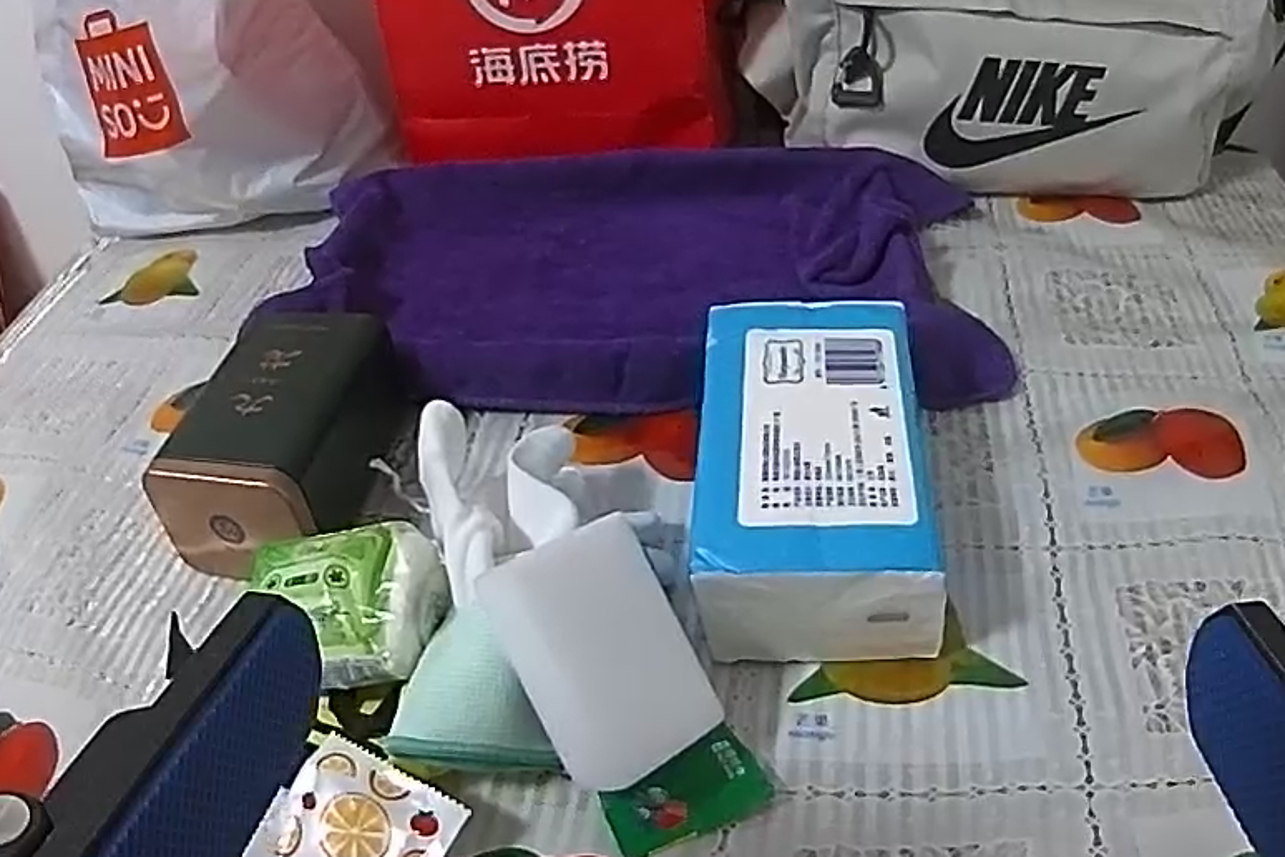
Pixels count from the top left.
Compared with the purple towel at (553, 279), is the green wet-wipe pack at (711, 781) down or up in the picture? down
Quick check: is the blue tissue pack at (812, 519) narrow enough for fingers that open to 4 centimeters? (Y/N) N
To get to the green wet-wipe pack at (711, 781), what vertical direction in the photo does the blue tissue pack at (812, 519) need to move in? down
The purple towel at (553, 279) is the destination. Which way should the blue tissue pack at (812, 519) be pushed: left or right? left
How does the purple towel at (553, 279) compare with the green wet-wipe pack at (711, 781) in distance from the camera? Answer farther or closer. farther
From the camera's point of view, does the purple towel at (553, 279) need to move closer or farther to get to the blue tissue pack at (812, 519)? closer
